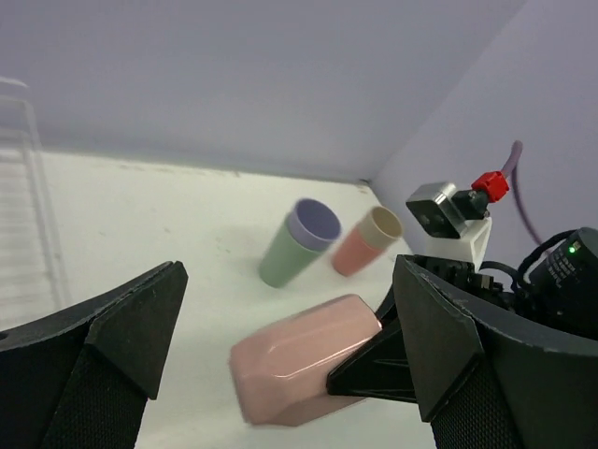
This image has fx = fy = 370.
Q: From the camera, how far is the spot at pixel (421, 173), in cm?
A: 101.1 centimetres
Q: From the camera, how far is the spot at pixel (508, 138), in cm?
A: 83.4 centimetres
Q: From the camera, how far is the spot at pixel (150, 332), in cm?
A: 12.1 centimetres
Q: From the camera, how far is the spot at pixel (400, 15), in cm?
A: 69.2 centimetres
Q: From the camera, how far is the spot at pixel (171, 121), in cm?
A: 68.0 centimetres
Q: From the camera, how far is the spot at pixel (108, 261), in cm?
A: 51.8 centimetres
